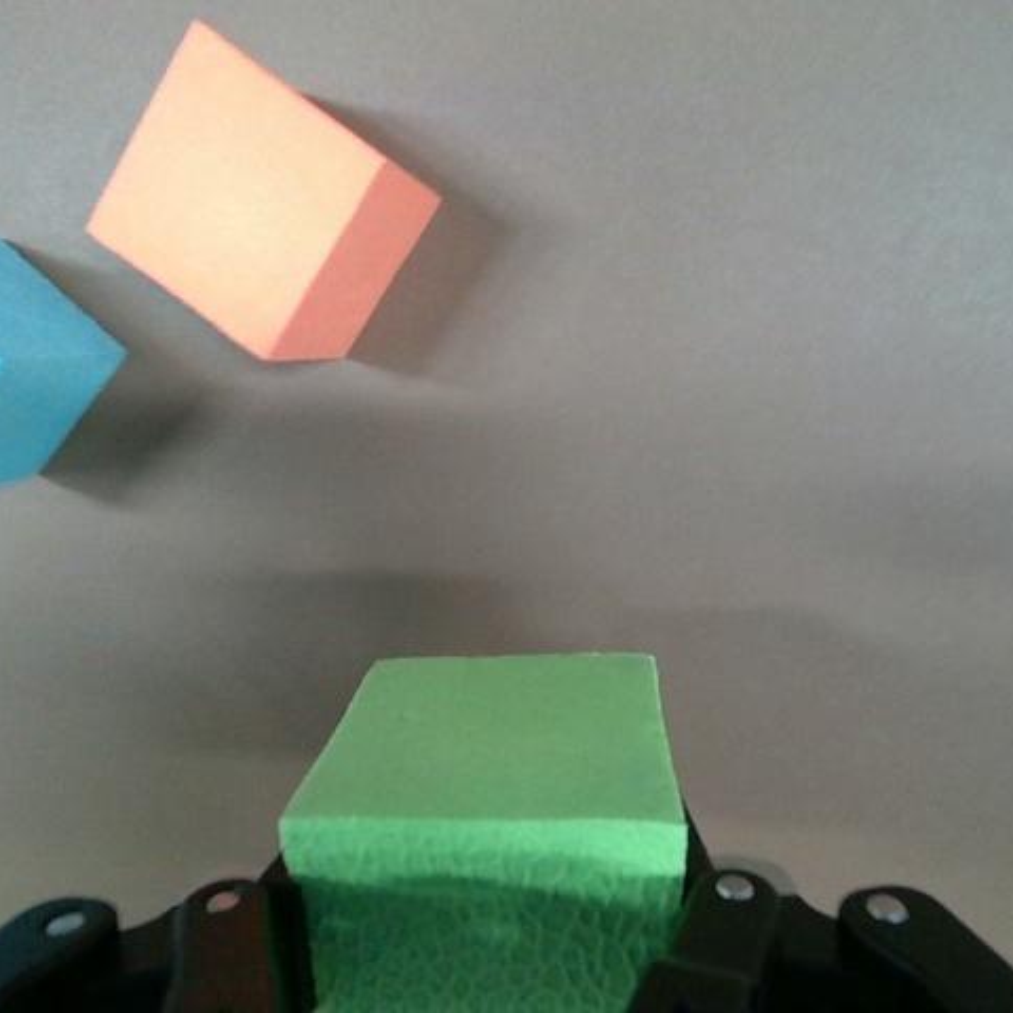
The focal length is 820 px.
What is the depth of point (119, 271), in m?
0.281
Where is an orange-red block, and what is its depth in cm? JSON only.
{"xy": [247, 201], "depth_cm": 20.6}
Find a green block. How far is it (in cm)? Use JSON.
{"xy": [482, 832], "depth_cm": 11.6}
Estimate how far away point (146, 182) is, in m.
0.205
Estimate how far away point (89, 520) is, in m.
0.303
